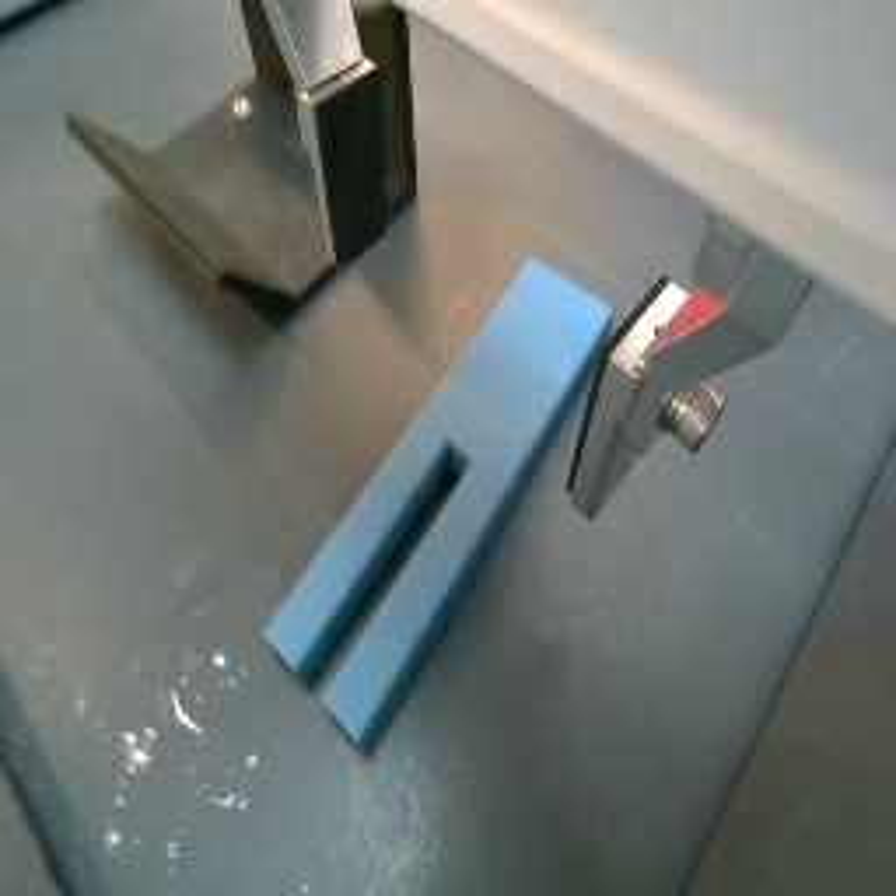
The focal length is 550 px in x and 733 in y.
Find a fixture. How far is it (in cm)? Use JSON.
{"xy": [218, 194], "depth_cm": 26.4}
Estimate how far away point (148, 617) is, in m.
0.184
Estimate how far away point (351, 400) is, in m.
0.218
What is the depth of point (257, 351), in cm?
23.0
